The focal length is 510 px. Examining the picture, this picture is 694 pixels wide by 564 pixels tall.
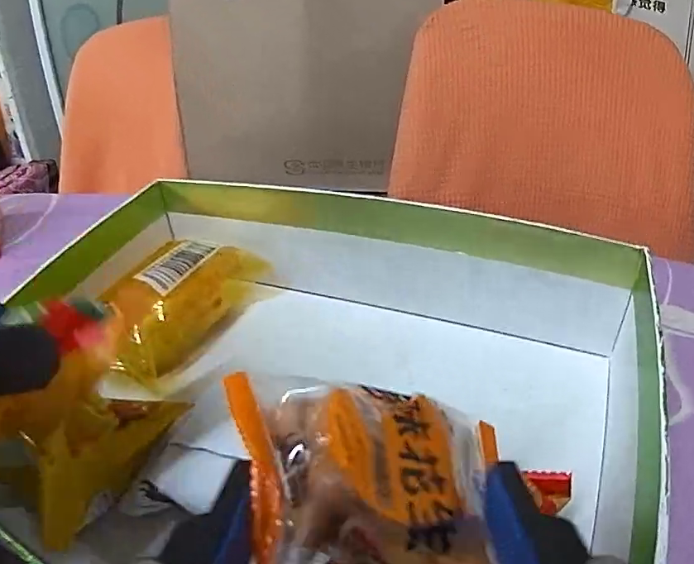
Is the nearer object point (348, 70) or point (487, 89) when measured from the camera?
point (487, 89)

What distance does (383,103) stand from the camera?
26.99 inches

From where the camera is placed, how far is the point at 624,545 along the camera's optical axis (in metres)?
0.12

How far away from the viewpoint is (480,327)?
0.853 ft

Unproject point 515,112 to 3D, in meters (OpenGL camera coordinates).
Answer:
(0.186, 0.194, -0.529)

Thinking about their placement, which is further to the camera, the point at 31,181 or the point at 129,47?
the point at 31,181

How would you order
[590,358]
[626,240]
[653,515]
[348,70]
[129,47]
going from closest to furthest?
1. [653,515]
2. [590,358]
3. [626,240]
4. [348,70]
5. [129,47]

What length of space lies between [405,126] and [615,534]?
520 mm

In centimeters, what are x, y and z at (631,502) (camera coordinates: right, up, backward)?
(8.8, -6.6, -12.8)

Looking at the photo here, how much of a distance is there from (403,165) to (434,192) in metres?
0.05

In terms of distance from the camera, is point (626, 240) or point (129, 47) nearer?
point (626, 240)

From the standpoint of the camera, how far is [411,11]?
0.61 m

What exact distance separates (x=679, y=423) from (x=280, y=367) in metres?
0.20

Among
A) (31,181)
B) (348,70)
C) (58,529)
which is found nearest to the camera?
(58,529)

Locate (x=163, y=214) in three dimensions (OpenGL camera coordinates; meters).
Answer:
(-0.116, 0.045, -0.307)

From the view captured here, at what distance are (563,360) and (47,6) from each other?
1.49 m

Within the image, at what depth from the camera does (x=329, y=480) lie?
0.12 meters

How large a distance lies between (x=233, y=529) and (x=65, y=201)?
49.2 cm

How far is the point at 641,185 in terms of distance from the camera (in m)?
0.50

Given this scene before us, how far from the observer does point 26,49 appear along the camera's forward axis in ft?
3.93

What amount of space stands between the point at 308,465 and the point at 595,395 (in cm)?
15.8

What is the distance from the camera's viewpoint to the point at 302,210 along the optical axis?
26.6 centimetres

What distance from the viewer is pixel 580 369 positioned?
233 millimetres
